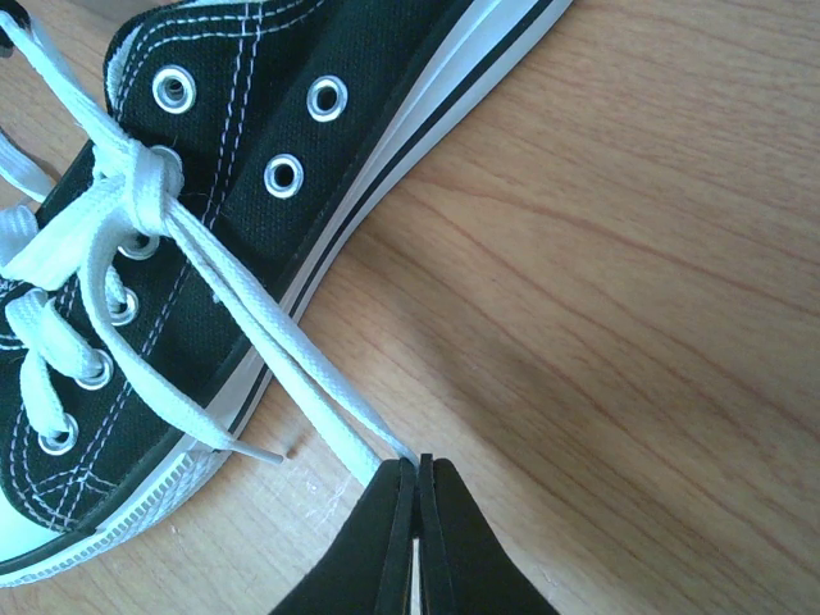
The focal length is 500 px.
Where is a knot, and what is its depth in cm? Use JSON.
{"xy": [155, 180], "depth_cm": 9.8}
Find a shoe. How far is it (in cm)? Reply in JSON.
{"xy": [260, 124], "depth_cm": 10.0}
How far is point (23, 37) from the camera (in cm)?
13.6
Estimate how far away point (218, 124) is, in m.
0.101
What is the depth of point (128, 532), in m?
0.133
